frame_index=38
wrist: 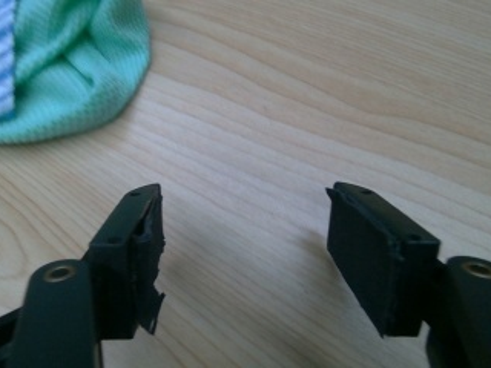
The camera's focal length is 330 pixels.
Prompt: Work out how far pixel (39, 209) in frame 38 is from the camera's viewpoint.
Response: 11.9 cm.

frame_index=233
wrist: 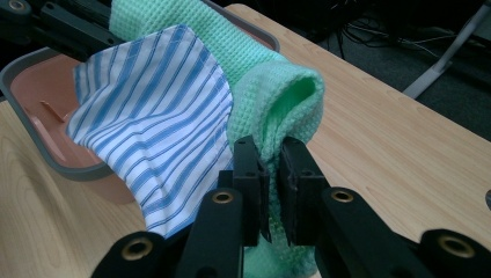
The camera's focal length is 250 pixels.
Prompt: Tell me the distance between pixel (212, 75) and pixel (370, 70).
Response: 157.7 cm.

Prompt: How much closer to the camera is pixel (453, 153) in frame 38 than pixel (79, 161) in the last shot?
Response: 16.6 cm.

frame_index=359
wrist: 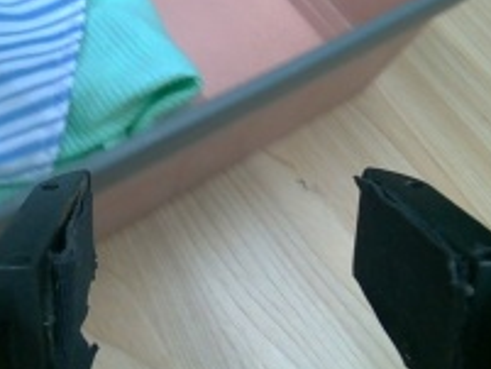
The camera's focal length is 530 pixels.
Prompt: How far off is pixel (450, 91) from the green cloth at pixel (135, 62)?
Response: 18.1 cm.

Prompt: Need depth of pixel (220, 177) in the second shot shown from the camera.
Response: 8.3 cm.

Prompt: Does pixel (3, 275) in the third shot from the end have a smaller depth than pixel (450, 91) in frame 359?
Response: Yes.

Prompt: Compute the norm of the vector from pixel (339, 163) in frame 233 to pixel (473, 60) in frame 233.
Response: 183.0 cm.

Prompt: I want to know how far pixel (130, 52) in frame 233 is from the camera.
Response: 11.2 cm.

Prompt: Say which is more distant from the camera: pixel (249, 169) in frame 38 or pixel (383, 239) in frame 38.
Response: Pixel (249, 169) in frame 38.

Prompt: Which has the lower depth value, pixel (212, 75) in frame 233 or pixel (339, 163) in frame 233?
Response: Pixel (212, 75) in frame 233.

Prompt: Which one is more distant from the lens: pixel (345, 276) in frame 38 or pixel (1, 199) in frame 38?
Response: Pixel (1, 199) in frame 38.

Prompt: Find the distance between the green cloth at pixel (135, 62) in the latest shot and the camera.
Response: 21.6 cm.

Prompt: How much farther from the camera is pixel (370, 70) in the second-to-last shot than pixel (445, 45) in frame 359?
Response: 114.2 cm.

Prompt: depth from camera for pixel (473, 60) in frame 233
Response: 152.1 cm.

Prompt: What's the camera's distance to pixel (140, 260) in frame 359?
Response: 21.5 cm.

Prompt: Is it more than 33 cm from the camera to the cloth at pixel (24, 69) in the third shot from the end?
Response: No.

